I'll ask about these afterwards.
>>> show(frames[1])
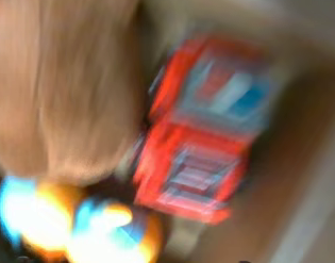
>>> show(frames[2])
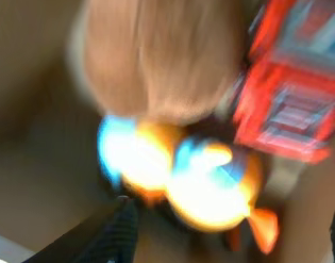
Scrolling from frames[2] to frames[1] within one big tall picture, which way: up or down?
up

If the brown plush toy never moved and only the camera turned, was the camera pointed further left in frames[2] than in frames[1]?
yes

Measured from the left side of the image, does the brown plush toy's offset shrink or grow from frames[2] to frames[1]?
shrink

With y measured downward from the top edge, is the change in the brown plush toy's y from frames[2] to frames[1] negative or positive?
positive

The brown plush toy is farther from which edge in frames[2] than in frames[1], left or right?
left

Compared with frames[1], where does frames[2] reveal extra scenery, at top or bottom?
bottom

